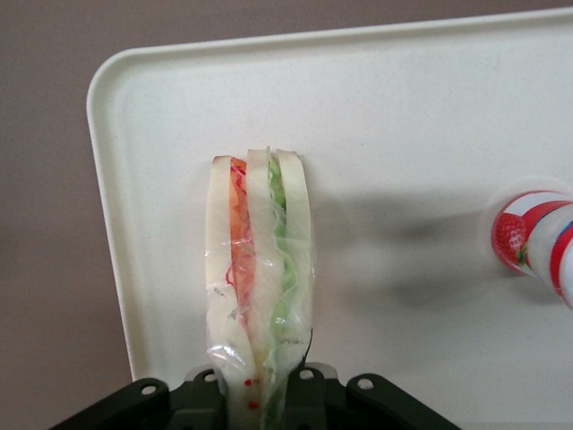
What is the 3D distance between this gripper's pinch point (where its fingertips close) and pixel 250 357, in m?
0.047

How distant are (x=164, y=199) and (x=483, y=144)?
19.0 centimetres

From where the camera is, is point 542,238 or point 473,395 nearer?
point 542,238

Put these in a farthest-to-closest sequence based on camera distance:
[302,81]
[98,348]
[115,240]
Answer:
[98,348] > [115,240] > [302,81]

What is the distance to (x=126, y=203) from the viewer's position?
215mm

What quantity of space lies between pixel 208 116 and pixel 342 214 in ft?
0.321

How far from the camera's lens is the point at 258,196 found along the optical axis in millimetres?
168

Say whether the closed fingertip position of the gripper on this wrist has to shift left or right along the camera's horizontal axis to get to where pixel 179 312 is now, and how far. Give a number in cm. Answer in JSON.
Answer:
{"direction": "left", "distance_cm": 6.0}

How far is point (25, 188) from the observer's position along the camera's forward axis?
222 mm

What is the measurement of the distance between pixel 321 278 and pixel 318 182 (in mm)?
60

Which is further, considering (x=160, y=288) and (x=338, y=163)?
(x=160, y=288)

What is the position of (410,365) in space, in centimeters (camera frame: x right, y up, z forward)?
(7.9, -9.4, 22.5)

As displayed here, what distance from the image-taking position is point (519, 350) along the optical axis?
218 millimetres

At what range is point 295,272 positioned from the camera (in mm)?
143

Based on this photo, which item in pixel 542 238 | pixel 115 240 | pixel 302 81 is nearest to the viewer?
pixel 542 238

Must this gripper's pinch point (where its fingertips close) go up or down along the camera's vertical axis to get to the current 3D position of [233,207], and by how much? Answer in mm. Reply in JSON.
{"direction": "up", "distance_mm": 58}

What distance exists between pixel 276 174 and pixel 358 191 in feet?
0.174

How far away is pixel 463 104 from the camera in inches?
7.54

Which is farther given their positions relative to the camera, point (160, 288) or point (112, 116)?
point (160, 288)

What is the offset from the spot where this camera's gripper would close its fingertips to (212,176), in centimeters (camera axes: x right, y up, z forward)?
(-2.8, 7.5, 1.8)

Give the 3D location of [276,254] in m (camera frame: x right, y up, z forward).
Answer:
(-0.005, -0.014, 0.145)

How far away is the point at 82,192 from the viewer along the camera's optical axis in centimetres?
21.9

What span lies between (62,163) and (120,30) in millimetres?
88

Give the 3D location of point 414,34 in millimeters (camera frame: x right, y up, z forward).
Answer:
(68, 100, 186)

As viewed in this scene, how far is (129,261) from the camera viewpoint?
0.221 m

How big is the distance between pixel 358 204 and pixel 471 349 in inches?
4.70

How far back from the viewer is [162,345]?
234 mm
